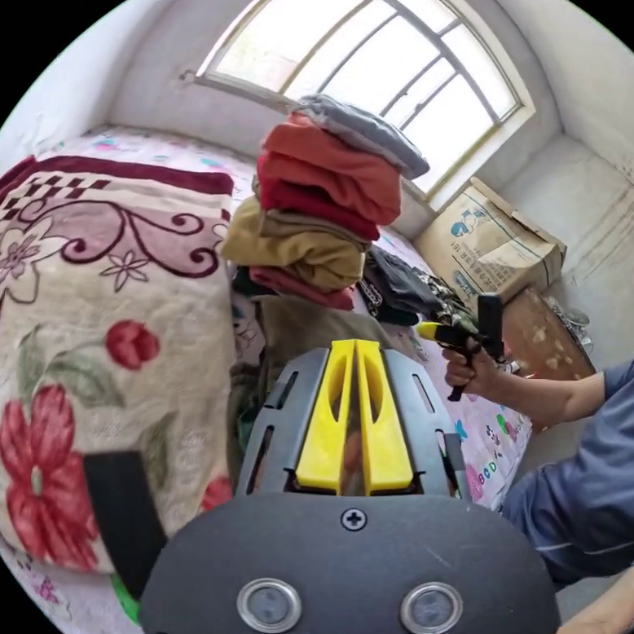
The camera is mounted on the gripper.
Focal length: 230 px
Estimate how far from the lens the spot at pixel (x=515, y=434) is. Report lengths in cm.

90.4

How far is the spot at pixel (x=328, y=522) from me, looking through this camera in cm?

4.1

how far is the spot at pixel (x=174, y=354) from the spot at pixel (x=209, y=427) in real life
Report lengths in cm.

14.7

